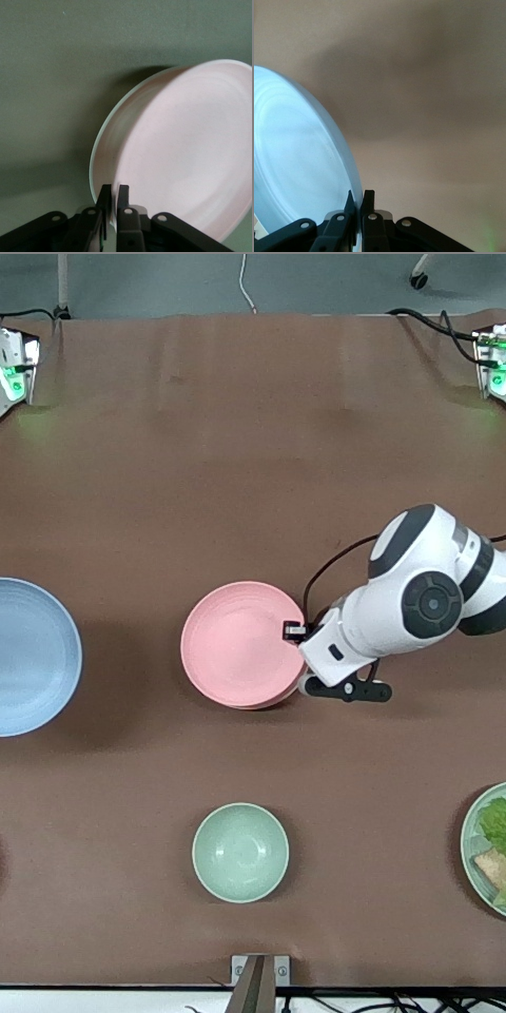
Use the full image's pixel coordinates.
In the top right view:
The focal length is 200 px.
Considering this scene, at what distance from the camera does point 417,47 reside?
34.4 centimetres

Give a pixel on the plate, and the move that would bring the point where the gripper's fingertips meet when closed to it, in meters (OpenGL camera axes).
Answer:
[284,152], offset (-0.093, 0.031, -0.063)

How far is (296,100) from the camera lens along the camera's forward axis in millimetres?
187

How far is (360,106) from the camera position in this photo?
446 mm

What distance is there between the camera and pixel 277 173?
24.0 centimetres

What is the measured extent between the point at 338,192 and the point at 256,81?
133 millimetres

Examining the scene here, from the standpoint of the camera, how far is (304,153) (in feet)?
0.703

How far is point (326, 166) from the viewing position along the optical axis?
0.673 feet

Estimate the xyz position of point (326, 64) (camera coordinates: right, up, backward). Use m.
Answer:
(-0.111, 0.127, -0.419)

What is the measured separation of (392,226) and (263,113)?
0.588 feet

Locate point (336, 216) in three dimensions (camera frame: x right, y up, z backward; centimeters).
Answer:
(-2.5, -5.3, -11.6)

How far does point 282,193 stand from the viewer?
9.58 inches

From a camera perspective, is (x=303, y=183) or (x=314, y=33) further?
(x=314, y=33)

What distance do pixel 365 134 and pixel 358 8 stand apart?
0.864ft

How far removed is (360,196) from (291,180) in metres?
0.132

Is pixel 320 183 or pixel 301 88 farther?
pixel 320 183

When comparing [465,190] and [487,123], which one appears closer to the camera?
[487,123]

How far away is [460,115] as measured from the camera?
0.387 meters
